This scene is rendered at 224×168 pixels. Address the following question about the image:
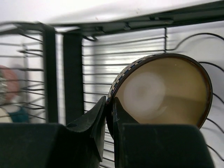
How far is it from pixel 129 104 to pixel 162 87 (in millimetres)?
46

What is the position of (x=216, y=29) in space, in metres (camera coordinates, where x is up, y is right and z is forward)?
(0.072, 0.133, 0.179)

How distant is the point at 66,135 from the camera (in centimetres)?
3.7

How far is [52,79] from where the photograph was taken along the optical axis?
16.1 cm

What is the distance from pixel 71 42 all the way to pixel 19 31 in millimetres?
74

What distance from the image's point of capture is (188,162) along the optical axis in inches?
1.12

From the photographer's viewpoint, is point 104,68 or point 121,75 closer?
point 121,75

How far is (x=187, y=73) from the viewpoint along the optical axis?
0.153m

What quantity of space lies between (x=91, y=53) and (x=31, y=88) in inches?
8.94

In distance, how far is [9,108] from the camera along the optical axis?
362 millimetres

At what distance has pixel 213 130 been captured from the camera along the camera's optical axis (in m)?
0.186

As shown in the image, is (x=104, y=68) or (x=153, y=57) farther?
(x=104, y=68)

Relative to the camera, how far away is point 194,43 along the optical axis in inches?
7.43

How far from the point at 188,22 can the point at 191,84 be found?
3.06 inches

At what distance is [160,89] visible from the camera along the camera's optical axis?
0.170m

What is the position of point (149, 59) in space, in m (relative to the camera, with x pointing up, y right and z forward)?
(0.023, 0.033, 0.130)

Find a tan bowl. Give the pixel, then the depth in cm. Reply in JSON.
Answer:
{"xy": [164, 91], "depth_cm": 17.0}

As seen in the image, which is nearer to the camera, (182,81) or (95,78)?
(182,81)
